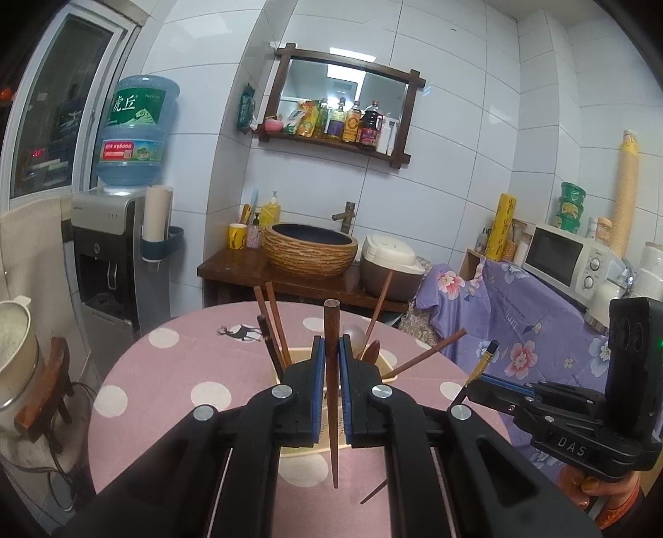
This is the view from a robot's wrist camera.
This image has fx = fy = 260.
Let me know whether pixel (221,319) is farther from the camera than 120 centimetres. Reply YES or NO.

NO

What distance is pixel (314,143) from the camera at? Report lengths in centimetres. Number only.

108.7

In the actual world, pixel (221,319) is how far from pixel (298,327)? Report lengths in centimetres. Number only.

19.4

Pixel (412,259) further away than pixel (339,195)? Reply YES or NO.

NO

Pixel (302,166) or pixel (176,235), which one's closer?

pixel (176,235)

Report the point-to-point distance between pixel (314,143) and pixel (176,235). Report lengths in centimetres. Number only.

75.0

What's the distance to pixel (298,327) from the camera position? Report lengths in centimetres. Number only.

62.2

